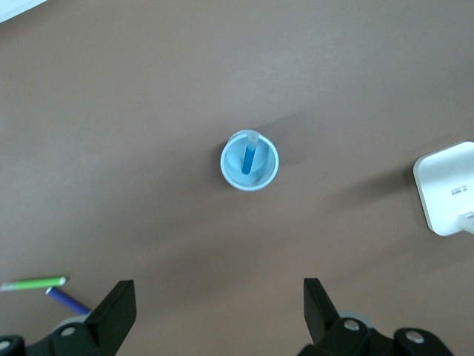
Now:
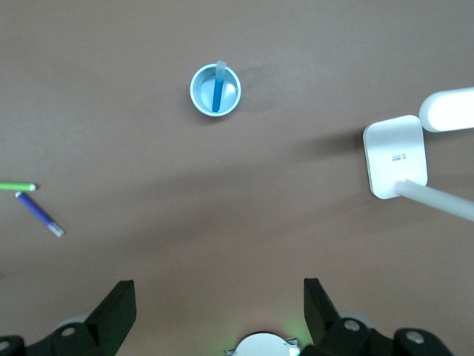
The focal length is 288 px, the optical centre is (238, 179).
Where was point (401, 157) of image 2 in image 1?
[461, 190]
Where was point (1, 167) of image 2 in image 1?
[26, 265]
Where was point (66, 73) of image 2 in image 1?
[76, 158]
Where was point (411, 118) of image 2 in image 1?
[469, 145]
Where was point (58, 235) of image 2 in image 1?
hidden
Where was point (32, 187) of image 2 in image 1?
[63, 280]
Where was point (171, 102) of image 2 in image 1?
[195, 170]
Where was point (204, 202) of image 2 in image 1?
[248, 267]
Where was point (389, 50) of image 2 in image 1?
[432, 74]
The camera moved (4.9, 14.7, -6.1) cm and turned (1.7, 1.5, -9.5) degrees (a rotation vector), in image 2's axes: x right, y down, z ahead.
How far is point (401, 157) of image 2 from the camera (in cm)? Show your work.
Match in image 1: (461, 190)
Lens distortion: small
Without the rotation = (461, 190) rotated by (-1.7, -1.5, 9.5) degrees = (444, 234)
Parallax in y = 234 - 157 = 77 px
Pixels from centre = 234 - 179 = 55 px
Depth = (focal length * move down - pixels from centre * move ahead) / parallax = (288 * 14.7 - 55 * (-6.1)) / 77 = (4233.6 - (-335.5)) / 77 = 4569.1 / 77 = 59.3 cm
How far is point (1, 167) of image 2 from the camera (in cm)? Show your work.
Match in image 1: (26, 265)
Lens distortion: small
Without the rotation = (26, 265) rotated by (-1.7, -1.5, 9.5) degrees = (0, 238)
Parallax in y = 238 - 167 = 71 px
Pixels from centre = 238 - 179 = 59 px
Depth = (focal length * move down - pixels from centre * move ahead) / parallax = (288 * 14.7 - 59 * (-6.1)) / 71 = (4233.6 - (-359.9)) / 71 = 4593.5 / 71 = 64.7 cm
